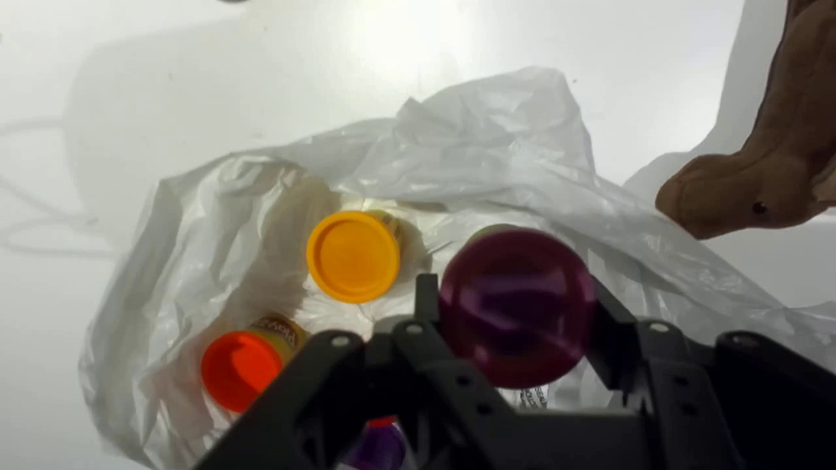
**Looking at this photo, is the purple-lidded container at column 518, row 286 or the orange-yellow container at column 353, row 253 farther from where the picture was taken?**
the orange-yellow container

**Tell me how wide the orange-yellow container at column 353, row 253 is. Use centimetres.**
about 5.0 centimeters

